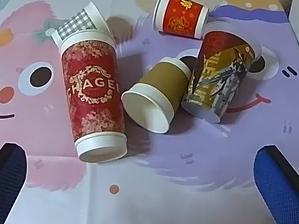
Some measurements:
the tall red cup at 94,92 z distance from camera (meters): 0.387
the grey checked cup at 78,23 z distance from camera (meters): 0.486
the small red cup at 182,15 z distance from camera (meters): 0.475
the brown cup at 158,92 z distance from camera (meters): 0.378
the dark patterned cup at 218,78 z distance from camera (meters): 0.380
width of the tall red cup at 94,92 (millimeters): 71
